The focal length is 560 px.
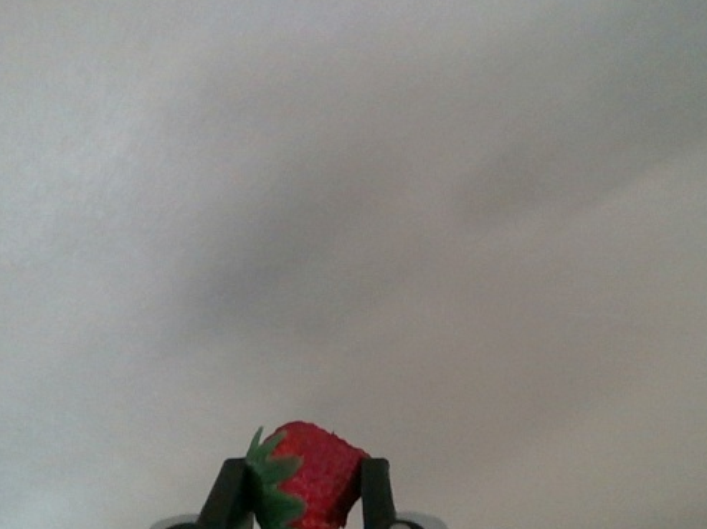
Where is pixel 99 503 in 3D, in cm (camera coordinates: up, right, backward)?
(-16.5, -17.4, -37.0)

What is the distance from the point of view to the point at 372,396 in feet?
1.026

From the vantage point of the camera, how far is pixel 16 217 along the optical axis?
280 mm

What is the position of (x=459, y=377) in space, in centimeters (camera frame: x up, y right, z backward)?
(-6.2, 5.8, -30.3)

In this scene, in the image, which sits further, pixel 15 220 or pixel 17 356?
pixel 17 356

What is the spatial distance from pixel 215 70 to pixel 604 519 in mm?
344

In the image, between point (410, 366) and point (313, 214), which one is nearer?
point (313, 214)

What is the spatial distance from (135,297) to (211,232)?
2.39 inches

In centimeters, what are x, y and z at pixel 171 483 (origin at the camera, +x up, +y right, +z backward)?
(-14.5, -12.0, -35.7)

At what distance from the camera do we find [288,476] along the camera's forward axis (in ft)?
0.445

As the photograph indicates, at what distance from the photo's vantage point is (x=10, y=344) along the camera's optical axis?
1.037ft

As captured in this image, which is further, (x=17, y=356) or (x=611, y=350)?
(x=17, y=356)

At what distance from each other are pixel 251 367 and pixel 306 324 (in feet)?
0.144

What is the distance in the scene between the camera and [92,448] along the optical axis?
13.63 inches

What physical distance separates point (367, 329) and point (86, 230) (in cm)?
15.4

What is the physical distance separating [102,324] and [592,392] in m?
0.274

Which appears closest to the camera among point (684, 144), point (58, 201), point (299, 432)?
point (299, 432)

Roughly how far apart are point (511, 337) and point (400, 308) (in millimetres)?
60

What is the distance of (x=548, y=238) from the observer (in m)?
0.267

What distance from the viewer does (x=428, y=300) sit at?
0.937 feet

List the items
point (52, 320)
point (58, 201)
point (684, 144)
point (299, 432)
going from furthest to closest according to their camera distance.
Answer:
point (52, 320) > point (58, 201) > point (684, 144) > point (299, 432)

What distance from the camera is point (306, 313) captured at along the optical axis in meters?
0.295

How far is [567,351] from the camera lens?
29.2 cm
